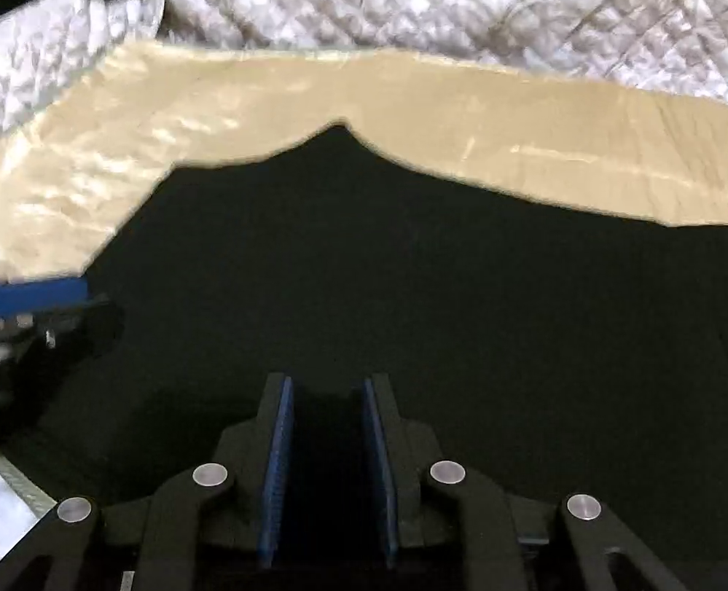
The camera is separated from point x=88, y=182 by 12.4 inches.
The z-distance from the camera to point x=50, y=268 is 9.2 inches.
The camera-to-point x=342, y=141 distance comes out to 9.4 inches.
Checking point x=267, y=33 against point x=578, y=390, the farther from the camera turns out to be point x=267, y=33.
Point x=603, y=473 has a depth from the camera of 4.7 inches.
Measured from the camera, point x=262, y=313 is 6.9 inches away.
